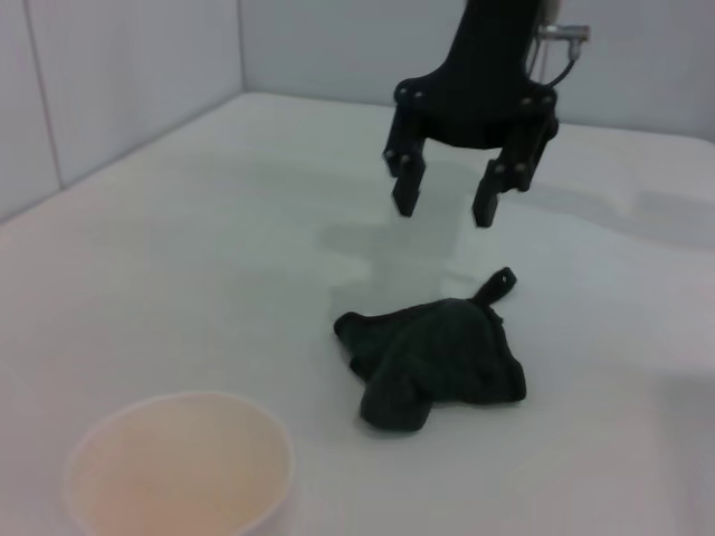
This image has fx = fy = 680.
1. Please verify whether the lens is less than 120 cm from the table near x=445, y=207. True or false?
true
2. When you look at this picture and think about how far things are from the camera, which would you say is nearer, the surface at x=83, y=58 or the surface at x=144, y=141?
the surface at x=83, y=58
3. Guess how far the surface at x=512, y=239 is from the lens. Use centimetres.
55.8 cm
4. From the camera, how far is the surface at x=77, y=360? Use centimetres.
39.7 cm
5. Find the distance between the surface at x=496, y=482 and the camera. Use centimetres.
32.6 cm
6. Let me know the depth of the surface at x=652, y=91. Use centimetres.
79.6 cm
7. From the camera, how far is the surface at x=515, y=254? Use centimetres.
53.6 cm
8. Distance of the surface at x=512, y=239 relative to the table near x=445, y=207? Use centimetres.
7.7 cm
